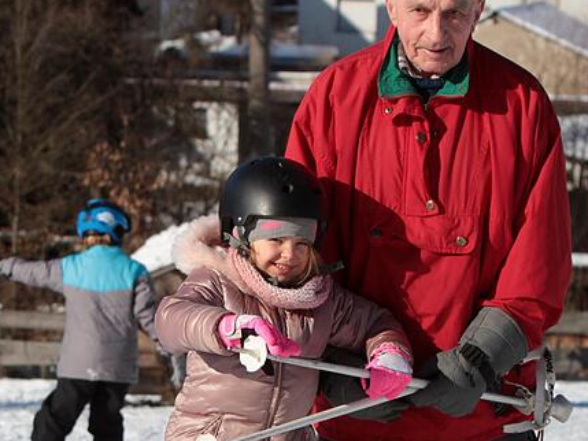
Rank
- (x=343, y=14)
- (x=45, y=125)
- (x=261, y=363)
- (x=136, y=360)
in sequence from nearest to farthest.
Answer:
(x=261, y=363) → (x=136, y=360) → (x=45, y=125) → (x=343, y=14)

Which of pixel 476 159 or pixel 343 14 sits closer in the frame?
pixel 476 159

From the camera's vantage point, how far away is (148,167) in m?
21.1

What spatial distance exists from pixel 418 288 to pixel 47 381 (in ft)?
35.4

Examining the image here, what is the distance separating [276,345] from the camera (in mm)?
3489

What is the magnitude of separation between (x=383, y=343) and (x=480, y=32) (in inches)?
1270

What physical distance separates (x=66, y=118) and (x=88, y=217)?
1351cm

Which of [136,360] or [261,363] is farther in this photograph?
[136,360]

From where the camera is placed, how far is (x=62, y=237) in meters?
19.9

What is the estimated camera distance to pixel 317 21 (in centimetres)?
4321

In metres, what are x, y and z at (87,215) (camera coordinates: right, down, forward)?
(-1.09, -0.03, 8.38)

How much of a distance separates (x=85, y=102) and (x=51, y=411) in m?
14.4

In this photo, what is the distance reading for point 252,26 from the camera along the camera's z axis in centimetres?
2162

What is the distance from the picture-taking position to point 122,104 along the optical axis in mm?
23394

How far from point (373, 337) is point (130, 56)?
68.5 feet

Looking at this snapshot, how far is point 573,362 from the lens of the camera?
47.7 feet

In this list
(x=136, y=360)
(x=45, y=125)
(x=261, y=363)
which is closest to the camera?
(x=261, y=363)

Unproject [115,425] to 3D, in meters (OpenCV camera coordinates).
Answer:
(-0.89, 1.03, 7.93)

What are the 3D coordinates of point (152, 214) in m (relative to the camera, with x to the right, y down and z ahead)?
(-1.83, -0.08, 20.55)

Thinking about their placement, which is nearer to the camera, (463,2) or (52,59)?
(463,2)

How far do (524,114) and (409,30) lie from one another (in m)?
0.33

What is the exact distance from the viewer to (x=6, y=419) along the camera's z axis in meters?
11.5

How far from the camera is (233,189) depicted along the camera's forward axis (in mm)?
3835
